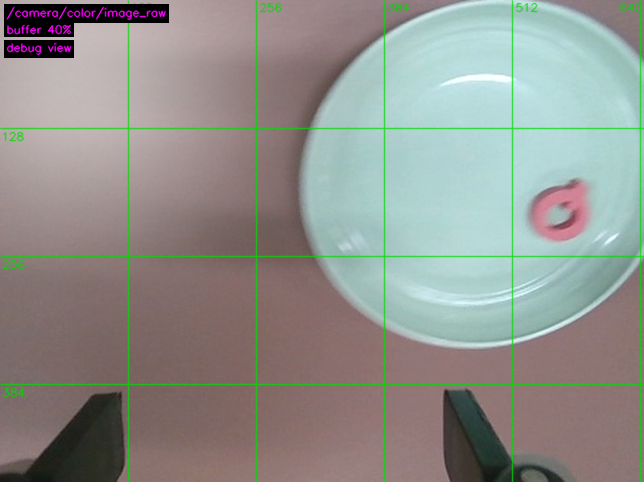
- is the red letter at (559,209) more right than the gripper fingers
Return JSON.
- {"answer": true}
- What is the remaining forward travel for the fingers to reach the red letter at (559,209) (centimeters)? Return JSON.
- {"answer_cm": 15.9}
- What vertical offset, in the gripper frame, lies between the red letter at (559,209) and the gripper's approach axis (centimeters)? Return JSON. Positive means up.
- {"up_cm": 3.7}
